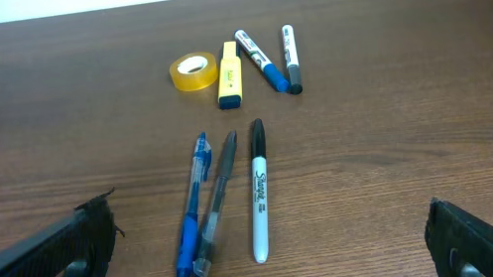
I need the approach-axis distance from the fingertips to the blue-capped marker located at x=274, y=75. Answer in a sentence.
Only counting the approach direction, the blue-capped marker located at x=274, y=75 is forward of the fingertip plane by 275 mm.
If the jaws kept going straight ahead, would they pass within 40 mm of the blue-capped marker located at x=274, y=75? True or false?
False
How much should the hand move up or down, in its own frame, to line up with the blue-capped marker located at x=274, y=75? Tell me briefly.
It's 59 mm down in the gripper's frame.
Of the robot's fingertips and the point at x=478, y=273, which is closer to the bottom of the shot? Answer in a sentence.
The point at x=478, y=273 is closer to the bottom edge than the robot's fingertips.
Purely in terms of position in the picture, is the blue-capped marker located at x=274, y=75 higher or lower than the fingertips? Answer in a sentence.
The blue-capped marker located at x=274, y=75 is higher in the picture.
